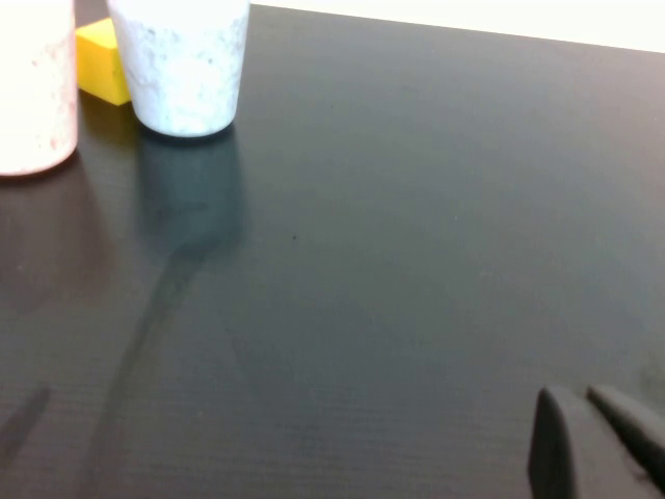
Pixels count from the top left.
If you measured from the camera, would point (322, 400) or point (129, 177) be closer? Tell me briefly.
Comparing point (322, 400) with point (129, 177), the nearer to the camera is point (322, 400).
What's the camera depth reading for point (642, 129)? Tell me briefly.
Point (642, 129) lies at roughly 447 millimetres from the camera.
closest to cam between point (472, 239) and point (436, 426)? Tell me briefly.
For point (472, 239) versus point (436, 426), closer to the camera is point (436, 426).
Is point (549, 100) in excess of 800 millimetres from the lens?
no
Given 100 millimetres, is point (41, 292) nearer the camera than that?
no
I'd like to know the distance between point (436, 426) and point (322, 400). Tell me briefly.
The real-world distance between point (436, 426) and point (322, 400) is approximately 45 millimetres.
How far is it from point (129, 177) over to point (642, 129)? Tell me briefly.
The real-world distance between point (129, 177) and point (642, 129) is approximately 349 millimetres.
